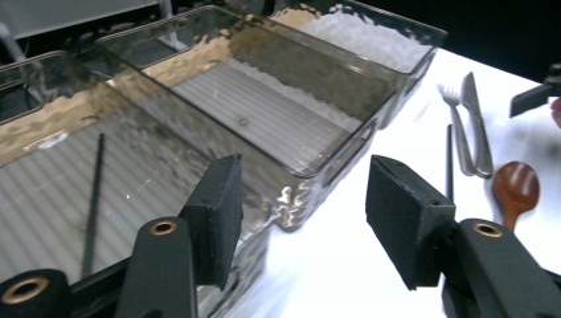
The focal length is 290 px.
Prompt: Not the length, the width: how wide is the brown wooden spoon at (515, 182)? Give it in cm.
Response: 4.5 centimeters.

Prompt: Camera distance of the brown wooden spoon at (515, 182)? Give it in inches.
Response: 11.1 inches.

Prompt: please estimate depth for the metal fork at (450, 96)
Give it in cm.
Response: 40.2 centimeters.

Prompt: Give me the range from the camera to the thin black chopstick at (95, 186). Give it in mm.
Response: 255 millimeters.

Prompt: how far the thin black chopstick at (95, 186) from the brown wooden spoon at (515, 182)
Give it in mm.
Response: 398 millimeters.

